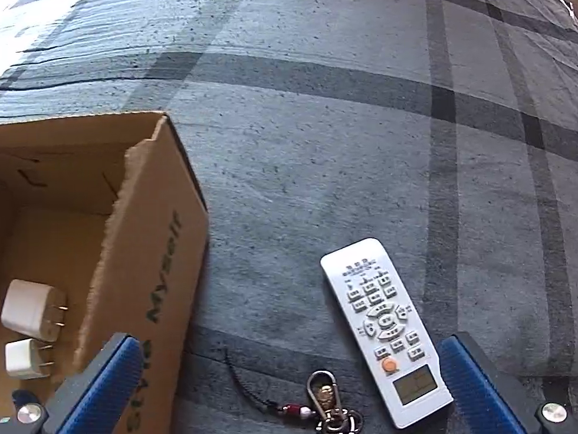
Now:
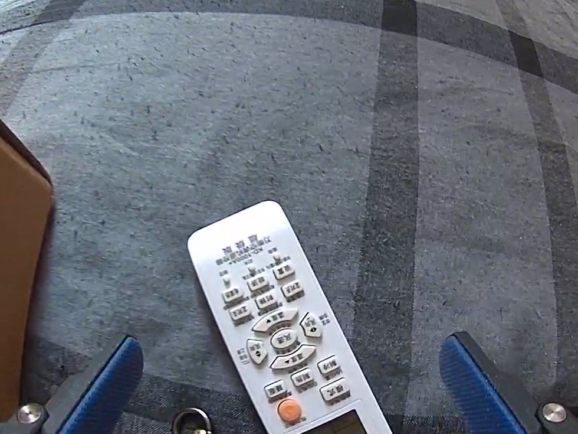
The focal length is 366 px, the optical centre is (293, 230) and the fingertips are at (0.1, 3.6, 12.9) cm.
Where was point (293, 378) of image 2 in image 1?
[391, 344]
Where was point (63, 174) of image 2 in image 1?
[212, 210]
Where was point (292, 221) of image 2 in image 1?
[386, 251]
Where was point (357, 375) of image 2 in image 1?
[428, 343]
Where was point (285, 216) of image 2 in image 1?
[382, 247]
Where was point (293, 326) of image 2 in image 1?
[391, 312]
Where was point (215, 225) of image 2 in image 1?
[337, 252]
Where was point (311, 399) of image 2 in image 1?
[402, 357]
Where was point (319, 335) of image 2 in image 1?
[406, 318]
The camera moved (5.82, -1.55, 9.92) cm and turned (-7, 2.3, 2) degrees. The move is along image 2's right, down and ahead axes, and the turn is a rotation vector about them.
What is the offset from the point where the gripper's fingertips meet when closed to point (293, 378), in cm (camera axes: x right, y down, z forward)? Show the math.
Same point in image 1: (391, 344)
Lens distortion: small
Without the rotation = (391, 344) rotated by (7, -2.3, -2) degrees = (376, 293)
Disparity in y = 293 - 378 = -85 px
Pixels from centre = 293 - 230 = 63 px
Depth = (focal length * move down - pixels from centre * move ahead) / disparity = (366 * (-1.55) - 63 * 9.92) / (-85) = (-567.3 - 624.96) / (-85) = -1192.26 / (-85) = 14.0 cm
Right of the camera ~ 0.0 cm
Down from the camera ~ 6.0 cm
Offset = (right, down, depth) - fingertips = (0.0, 6.0, 14.0) - (0.1, 3.6, 12.9) = (-0.1, 2.4, 1.1) cm
Between the fingers? no
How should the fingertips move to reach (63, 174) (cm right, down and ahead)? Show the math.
Same point in image 1: (212, 210)
Lens distortion: too large to triangulate
Estimated depth ~ 18.3 cm
Right of the camera ~ -13.6 cm
Down from the camera ~ -3.3 cm
Offset = (right, down, depth) - fingertips = (-13.6, -3.3, 18.3) - (0.1, 3.6, 12.9) = (-13.7, -6.9, 5.4) cm
Between the fingers? no
